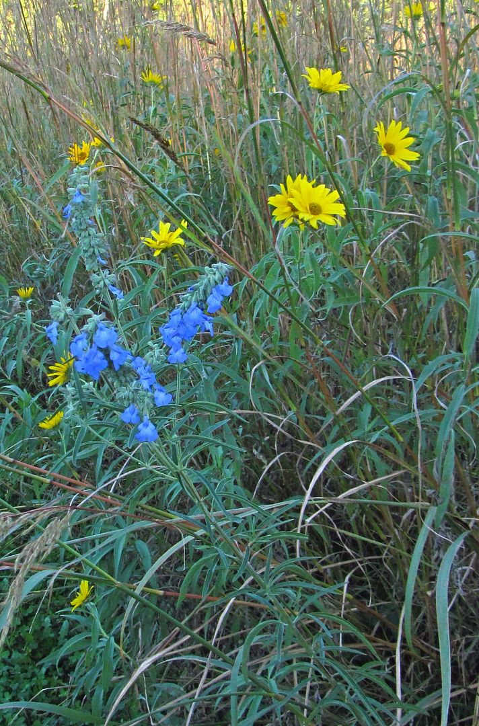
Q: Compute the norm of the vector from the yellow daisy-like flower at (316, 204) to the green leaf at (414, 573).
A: 0.393 m
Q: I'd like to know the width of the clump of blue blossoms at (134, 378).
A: 0.043 m
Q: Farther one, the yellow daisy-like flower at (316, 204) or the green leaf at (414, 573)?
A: the yellow daisy-like flower
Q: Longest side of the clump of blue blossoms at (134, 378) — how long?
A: 0.103 m
